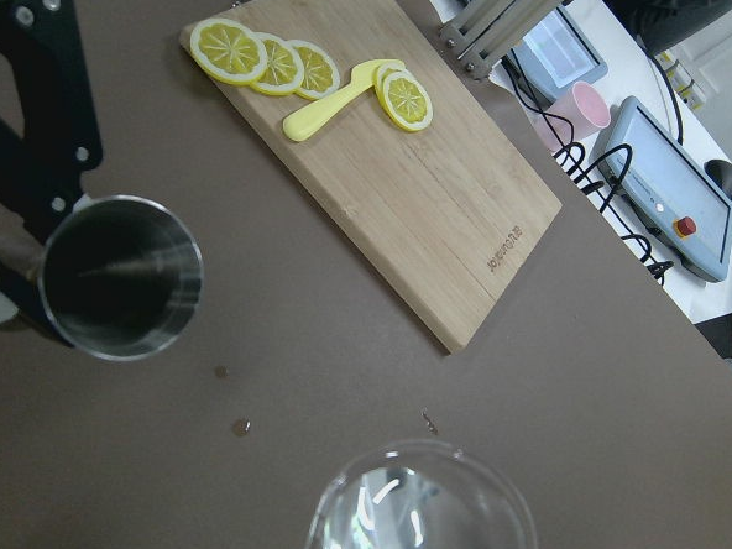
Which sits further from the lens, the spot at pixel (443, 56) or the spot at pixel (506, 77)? The spot at pixel (506, 77) is further away.
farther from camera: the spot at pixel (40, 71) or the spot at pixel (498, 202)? The spot at pixel (498, 202) lies farther out.
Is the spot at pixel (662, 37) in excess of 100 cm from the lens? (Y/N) Y
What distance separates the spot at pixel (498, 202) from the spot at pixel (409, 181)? Somewhere around 10.4 cm.
